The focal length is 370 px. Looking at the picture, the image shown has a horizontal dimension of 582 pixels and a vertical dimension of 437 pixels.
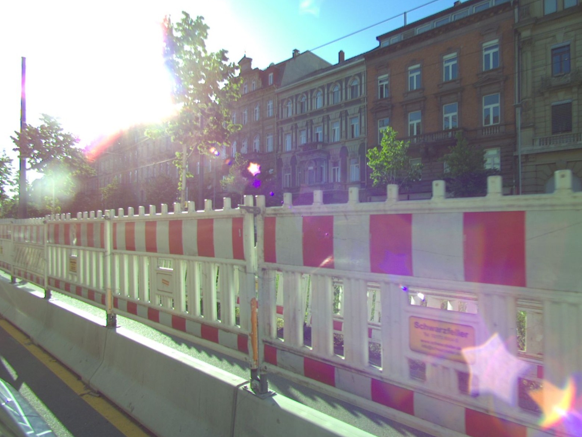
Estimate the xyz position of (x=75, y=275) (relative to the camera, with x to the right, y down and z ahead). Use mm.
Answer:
(-6115, 1575, 10781)

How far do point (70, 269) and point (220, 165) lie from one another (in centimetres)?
3737

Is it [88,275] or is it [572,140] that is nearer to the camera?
[88,275]

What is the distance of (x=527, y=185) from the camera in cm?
2393

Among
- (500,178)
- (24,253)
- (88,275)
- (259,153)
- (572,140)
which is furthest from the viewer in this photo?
(259,153)

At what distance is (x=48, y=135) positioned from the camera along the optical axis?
15212 millimetres

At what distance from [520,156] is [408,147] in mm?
13964

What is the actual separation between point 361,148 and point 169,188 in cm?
1696

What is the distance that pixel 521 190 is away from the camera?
21.0 metres

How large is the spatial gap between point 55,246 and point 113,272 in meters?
4.81

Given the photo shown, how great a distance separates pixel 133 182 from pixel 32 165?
56.5 m

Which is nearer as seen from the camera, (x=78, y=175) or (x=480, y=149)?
(x=78, y=175)

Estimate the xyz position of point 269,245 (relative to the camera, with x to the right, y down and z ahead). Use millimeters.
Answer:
(-1163, 1510, 21046)

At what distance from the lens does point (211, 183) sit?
50.3 m

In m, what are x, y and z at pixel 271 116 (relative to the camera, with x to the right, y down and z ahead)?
(-0.11, -0.55, 2.05)

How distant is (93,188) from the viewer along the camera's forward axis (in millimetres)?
81524

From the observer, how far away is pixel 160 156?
6079 cm

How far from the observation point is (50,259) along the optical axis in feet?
16.2

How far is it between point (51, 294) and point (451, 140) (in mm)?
25778

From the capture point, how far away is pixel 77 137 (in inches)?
615

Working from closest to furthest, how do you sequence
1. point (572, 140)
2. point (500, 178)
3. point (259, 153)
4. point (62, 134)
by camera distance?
point (62, 134)
point (572, 140)
point (500, 178)
point (259, 153)

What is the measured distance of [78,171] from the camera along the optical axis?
1609cm

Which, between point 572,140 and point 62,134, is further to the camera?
point 572,140
